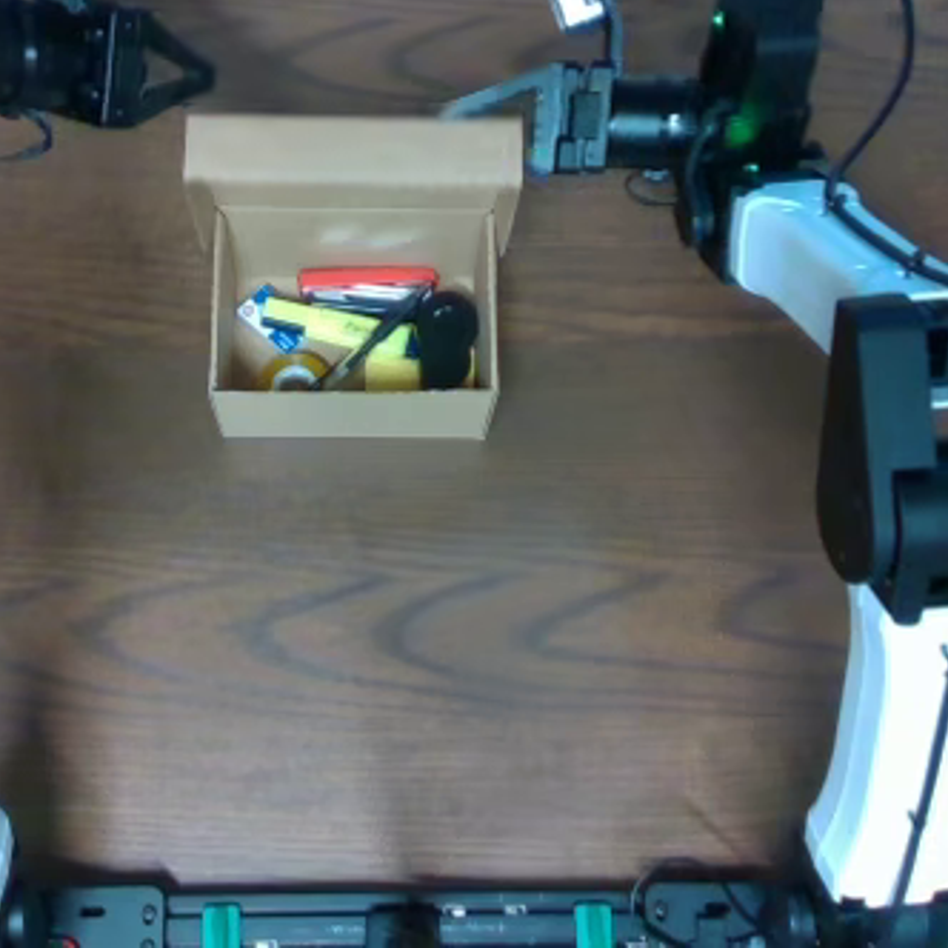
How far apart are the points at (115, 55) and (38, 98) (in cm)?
5.1
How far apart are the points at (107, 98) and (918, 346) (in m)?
0.430
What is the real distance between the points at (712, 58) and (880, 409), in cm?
29.4
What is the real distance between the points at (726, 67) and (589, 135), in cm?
8.5
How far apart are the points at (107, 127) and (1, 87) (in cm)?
5.8
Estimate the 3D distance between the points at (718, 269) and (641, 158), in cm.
9.1
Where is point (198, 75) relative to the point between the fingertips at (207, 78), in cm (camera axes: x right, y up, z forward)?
-0.4, -0.2, -1.3
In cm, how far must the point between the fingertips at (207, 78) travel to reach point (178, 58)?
3.3
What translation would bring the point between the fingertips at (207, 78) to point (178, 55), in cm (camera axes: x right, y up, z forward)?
-1.3, 0.5, -3.1
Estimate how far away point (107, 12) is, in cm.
70.1
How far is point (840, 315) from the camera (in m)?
0.565
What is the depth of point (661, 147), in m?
0.795
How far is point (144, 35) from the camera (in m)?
0.713
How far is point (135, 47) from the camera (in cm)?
71.2
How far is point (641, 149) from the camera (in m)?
0.797
